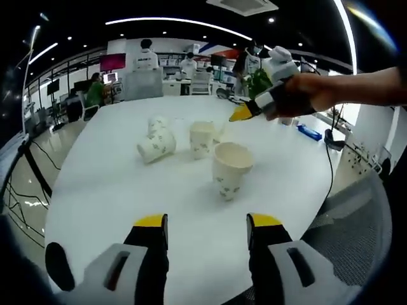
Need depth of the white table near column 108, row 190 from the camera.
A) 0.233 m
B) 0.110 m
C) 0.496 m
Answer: A
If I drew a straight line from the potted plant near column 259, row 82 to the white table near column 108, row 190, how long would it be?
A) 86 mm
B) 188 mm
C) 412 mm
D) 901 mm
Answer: D
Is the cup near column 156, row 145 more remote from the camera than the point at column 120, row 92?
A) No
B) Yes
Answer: A
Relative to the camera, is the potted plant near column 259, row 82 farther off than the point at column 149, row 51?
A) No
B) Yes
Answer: A
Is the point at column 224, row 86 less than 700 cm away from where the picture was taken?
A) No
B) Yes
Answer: B
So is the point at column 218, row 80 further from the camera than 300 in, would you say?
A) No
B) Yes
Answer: A
